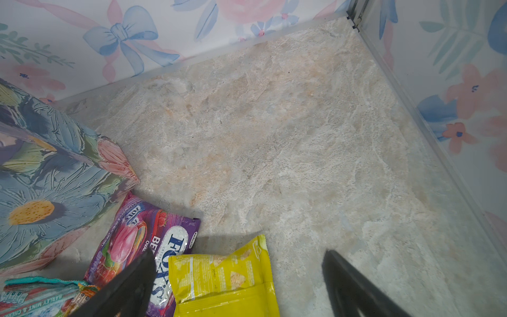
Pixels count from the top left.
To move the packet near (145, 227) closer to the middle of the picture, which way would it have to go, left or right?
right
Viewing this photo on a small screen that starts at the top and scrolls down, which of the packet near (145, 227) or the yellow pouch comes into view first?
the packet
